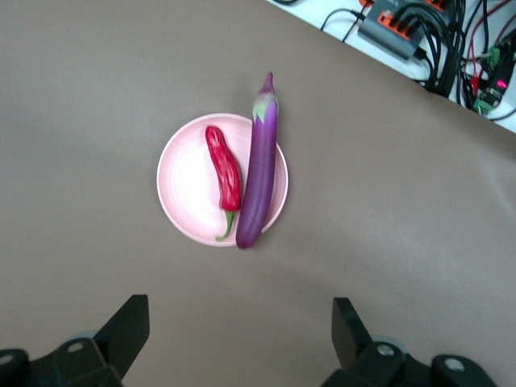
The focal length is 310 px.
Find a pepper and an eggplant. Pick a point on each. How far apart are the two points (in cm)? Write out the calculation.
Pepper: at (224, 160), depth ~ 45.9 cm
Eggplant: at (253, 211), depth ~ 44.2 cm
Difference across the image ~ 8.5 cm
Depth difference = 45.9 - 44.2 = 1.7 cm
Straight-line distance = sqrt(difference across the image**2 + depth difference**2) = sqrt(8.5**2 + 1.7**2) = 8.7 cm
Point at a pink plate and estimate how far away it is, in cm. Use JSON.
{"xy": [189, 193], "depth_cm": 48.8}
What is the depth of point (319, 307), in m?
0.506
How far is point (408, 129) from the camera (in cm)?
50.4
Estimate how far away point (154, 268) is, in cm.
49.5
